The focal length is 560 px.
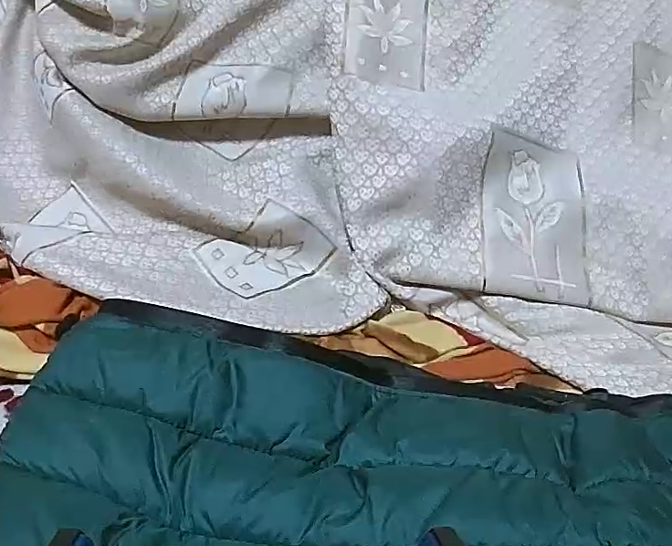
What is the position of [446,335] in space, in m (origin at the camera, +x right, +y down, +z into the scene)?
(0.098, 0.053, 0.489)

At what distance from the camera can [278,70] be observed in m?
0.543

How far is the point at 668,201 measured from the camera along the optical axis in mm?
526

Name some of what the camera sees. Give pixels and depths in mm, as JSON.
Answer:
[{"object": "folded teal puffer jacket", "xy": [398, 472], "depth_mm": 196}]

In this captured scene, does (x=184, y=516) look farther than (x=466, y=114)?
No

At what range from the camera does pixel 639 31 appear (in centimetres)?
53.6

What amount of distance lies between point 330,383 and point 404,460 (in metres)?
0.044

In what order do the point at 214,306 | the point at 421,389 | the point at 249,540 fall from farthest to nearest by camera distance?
the point at 214,306, the point at 421,389, the point at 249,540

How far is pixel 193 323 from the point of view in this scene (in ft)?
0.761

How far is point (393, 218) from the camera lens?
1.699 feet

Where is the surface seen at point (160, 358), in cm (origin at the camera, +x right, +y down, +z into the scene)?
(-7.0, 3.3, 21.6)

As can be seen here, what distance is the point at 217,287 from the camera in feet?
1.621

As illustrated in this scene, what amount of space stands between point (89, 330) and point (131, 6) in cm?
42.1

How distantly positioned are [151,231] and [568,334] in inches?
16.46

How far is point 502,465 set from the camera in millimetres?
207

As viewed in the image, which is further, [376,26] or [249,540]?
[376,26]

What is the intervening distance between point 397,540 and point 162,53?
51.6 centimetres

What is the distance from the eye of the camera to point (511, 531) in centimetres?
17.3
